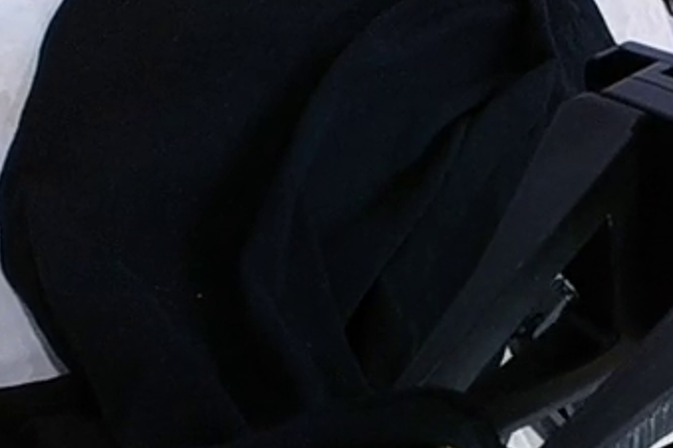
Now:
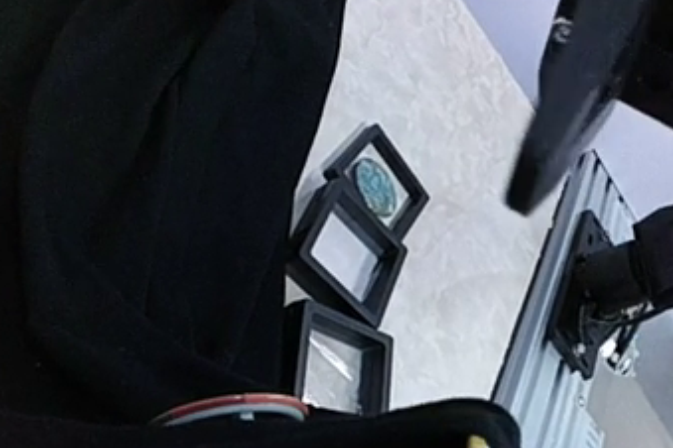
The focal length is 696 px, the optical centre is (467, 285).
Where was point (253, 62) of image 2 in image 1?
[538, 136]
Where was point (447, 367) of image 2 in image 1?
out of view
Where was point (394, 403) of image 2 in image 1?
out of view
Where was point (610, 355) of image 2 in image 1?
out of view
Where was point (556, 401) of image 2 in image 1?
out of view
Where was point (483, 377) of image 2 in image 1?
out of view
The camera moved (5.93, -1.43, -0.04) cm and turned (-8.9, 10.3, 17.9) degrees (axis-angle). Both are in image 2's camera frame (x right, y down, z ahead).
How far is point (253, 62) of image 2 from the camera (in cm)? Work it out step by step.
Match in image 1: (538, 136)
Lens distortion: too large to triangulate
Estimated depth ≈ 37.8 cm
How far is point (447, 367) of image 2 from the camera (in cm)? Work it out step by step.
Match in image 1: out of view, so can't triangulate
Estimated depth ≈ 47.8 cm
